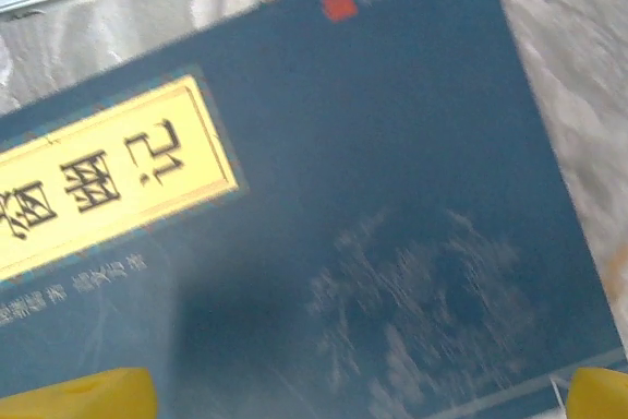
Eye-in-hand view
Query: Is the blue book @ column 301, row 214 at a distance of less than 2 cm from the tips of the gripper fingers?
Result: No
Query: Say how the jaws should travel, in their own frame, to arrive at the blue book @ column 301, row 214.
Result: Left 1.5 cm, up 2.8 cm, forward 3.3 cm
